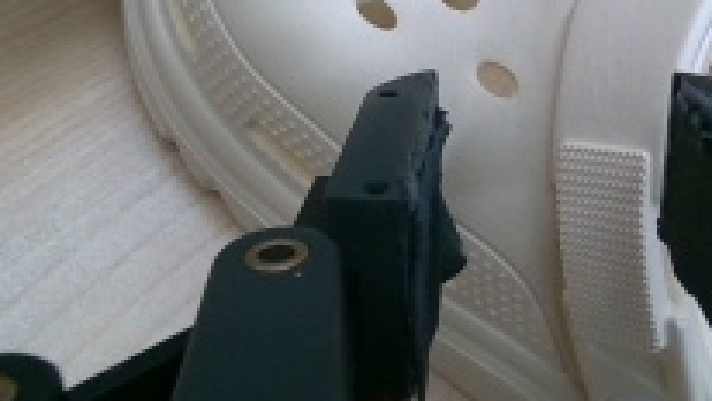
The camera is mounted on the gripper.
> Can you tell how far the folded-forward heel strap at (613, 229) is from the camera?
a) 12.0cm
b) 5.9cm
a
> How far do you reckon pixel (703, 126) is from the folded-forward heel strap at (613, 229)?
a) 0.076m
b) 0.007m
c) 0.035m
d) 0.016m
c
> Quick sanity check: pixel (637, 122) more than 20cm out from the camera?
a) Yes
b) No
b
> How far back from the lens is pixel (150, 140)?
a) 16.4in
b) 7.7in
b
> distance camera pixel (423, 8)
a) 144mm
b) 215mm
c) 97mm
a
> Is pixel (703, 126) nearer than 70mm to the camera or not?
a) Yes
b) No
b
